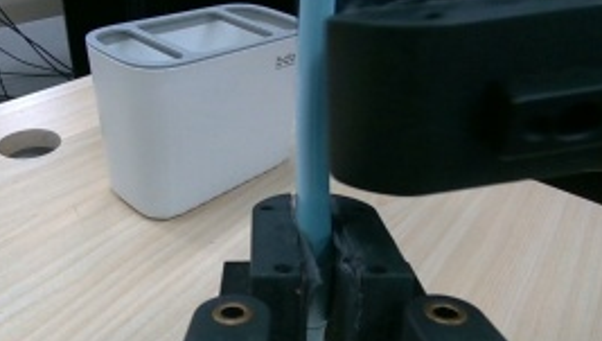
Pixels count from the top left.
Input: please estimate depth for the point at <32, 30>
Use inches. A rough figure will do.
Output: Close to 74 inches.
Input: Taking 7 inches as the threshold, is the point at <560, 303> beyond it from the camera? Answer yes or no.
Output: yes
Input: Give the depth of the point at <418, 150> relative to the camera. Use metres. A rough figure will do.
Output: It's 0.06 metres away.
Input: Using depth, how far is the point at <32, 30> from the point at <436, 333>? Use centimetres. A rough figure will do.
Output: Around 216 centimetres.
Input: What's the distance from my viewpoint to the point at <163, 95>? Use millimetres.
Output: About 279 millimetres from the camera.
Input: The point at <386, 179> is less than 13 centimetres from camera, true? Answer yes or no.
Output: yes
